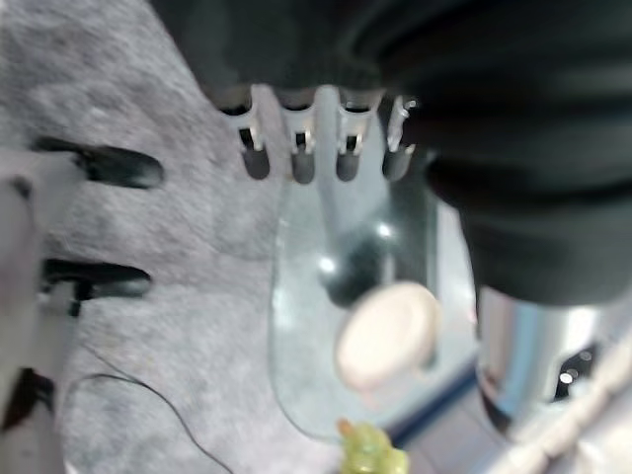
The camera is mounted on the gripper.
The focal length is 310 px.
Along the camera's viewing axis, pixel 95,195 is 57 cm out.
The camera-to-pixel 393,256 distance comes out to 43 cm.
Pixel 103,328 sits 67 cm from the camera.
